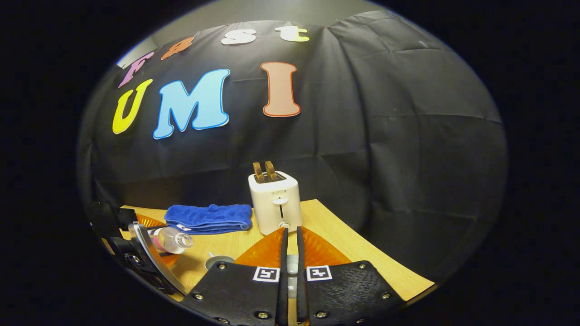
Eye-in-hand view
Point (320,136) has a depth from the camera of 591 millimetres.
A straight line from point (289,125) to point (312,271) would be 565 millimetres long.
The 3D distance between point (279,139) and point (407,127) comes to 482 millimetres.
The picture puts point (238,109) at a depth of 485 millimetres.
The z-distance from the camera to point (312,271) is 61 millimetres.
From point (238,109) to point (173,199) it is 500 millimetres.
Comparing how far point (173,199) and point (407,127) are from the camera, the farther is point (173,199).
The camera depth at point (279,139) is 558 millimetres.
